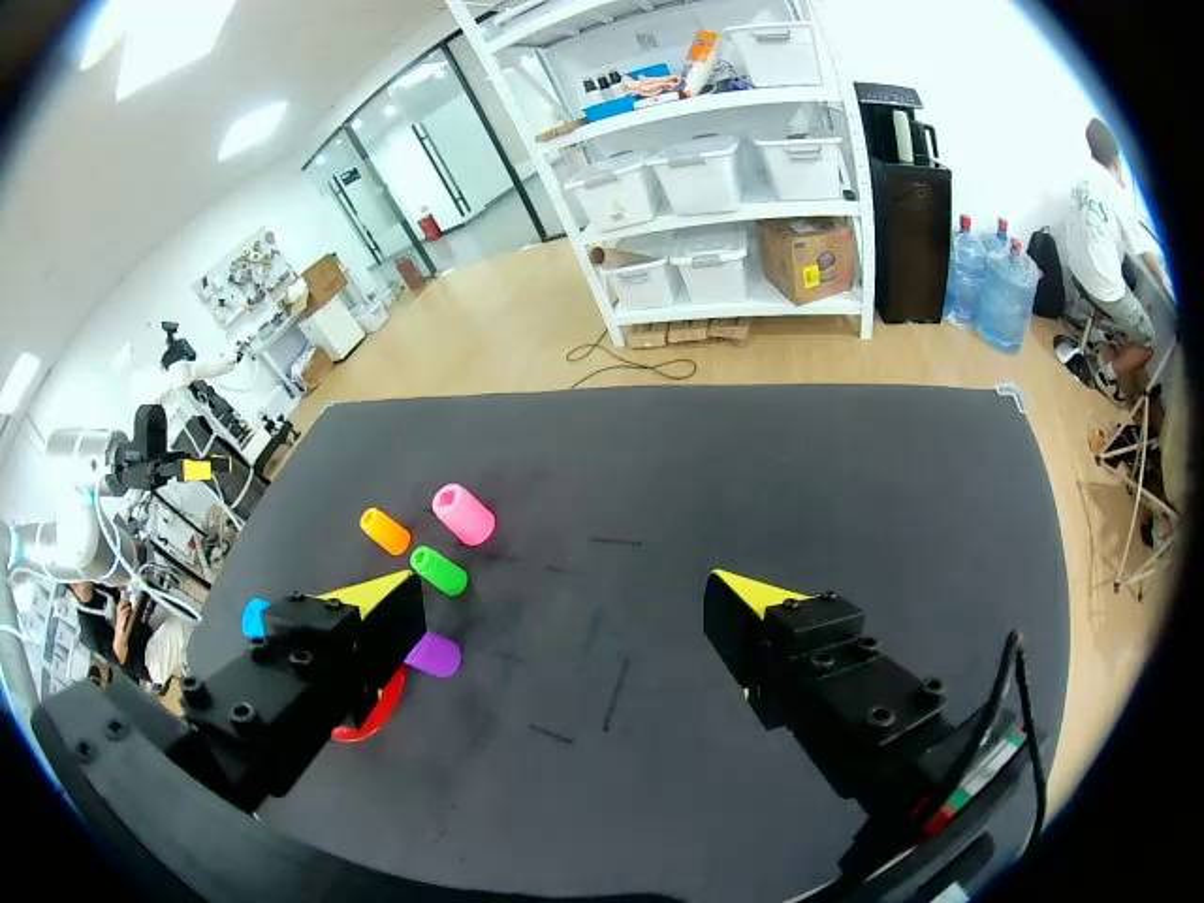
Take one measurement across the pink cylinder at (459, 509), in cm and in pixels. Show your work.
Physical span ≈ 6.4 cm
Endpoints: (439, 489), (487, 537)
Span in pixels = √((487 - 439)² + (537 - 489)²) = 68 px
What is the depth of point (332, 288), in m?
3.624
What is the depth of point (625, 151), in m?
1.349
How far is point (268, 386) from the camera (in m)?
3.310
